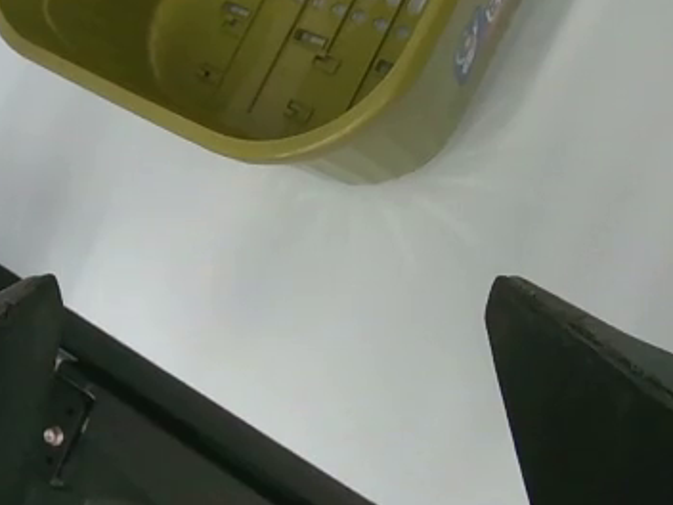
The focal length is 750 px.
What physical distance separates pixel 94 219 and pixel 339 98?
225 mm

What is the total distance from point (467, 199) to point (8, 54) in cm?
41.9

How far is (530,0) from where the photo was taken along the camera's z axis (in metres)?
0.465

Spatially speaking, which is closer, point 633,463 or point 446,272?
point 633,463

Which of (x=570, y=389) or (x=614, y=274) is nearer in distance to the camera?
(x=570, y=389)

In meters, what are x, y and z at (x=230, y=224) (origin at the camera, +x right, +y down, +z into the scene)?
(-0.077, -0.026, 0.529)

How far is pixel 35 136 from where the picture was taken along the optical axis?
596mm

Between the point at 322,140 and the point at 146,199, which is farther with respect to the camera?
the point at 146,199

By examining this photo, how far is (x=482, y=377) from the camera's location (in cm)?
46.4

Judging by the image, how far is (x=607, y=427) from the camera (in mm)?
107

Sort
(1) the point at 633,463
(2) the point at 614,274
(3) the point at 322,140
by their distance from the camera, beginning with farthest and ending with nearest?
(2) the point at 614,274
(3) the point at 322,140
(1) the point at 633,463

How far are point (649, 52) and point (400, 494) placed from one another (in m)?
0.306

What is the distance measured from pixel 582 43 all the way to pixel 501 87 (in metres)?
0.053

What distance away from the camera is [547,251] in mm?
456

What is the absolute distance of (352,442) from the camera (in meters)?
0.488

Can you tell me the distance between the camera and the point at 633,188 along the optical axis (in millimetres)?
443

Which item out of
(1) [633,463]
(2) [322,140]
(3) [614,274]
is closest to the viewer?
(1) [633,463]

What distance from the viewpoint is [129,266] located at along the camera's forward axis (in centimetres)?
55.5

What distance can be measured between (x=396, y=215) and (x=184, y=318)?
173 mm

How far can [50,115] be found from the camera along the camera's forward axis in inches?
23.34

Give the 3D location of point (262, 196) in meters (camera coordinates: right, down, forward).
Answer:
(-0.053, -0.046, 0.522)

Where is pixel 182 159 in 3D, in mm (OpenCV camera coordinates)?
(-117, -76, 546)

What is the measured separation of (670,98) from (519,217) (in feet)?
0.353
